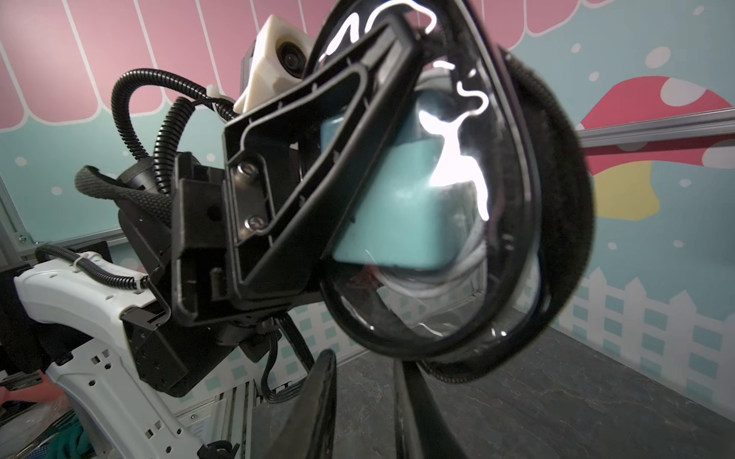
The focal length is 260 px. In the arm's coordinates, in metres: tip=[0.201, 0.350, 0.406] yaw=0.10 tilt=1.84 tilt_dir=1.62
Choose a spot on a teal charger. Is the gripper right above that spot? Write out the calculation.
Teal charger: at (398, 215)
Where the gripper would land: (363, 368)
Offset right in the image: about 0.021 m
Offset up in the image: about -0.014 m, ignoring height (the point only appears above the landing spot because of the viewpoint)
Image right, in the arm's axes = (cos(yaw), sin(yaw)) = (cos(0.10), sin(0.10)) = (0.995, 0.100)
Image up, in the arm's axes = (-sin(yaw), cos(yaw)) = (-0.100, 0.995)
Move = offset right * image right + offset up * image up = 0.021 * (0.995, 0.100) + (-0.014) * (-0.100, 0.995) = (0.022, -0.012) m
Target = tip + move = (0.201, 0.350) + (0.022, -0.012) = (0.223, 0.338) m
Distance to move = sqrt(0.022^2 + (-0.012)^2) = 0.025 m
Lined up (within 0.02 m)? 0.025 >= 0.02, so no
